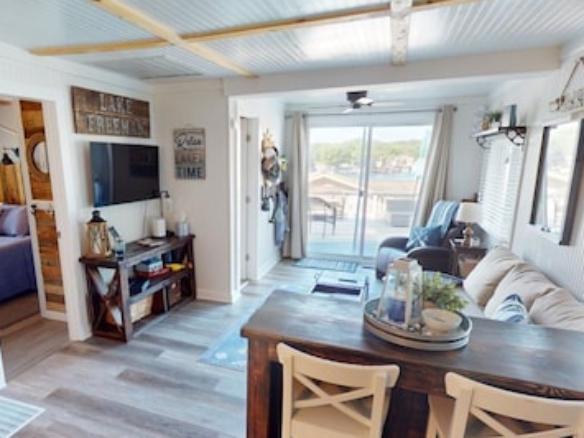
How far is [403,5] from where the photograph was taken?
204cm

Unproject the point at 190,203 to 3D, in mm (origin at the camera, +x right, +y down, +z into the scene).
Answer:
(-1181, -163, 4180)

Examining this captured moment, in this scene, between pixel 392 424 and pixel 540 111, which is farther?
pixel 540 111

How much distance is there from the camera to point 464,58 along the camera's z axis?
3.27 metres

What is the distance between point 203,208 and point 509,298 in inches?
113

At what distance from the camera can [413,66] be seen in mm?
3395

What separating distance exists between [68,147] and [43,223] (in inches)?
38.9

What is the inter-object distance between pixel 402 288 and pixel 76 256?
2.78m

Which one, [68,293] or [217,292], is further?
[217,292]

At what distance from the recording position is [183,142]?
13.4 ft

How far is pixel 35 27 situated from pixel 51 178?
1255mm

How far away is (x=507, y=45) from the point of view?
3.02m

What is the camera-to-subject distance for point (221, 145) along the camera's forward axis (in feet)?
13.0

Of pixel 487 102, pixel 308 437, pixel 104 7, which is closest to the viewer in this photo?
pixel 308 437

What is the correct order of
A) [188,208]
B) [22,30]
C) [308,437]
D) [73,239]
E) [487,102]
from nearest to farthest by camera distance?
[308,437], [22,30], [73,239], [188,208], [487,102]

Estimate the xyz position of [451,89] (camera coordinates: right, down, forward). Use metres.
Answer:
(1.78, -1.47, 4.92)

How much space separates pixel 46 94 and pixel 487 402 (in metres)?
3.30

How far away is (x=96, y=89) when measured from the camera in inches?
128

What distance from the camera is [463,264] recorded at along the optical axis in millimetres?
3967

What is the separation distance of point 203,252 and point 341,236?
284 centimetres

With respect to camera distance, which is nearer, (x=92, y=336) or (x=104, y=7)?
(x=104, y=7)

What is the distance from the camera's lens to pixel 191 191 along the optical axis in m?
4.15

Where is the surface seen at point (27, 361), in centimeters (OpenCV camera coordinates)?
(-218, 117, 275)
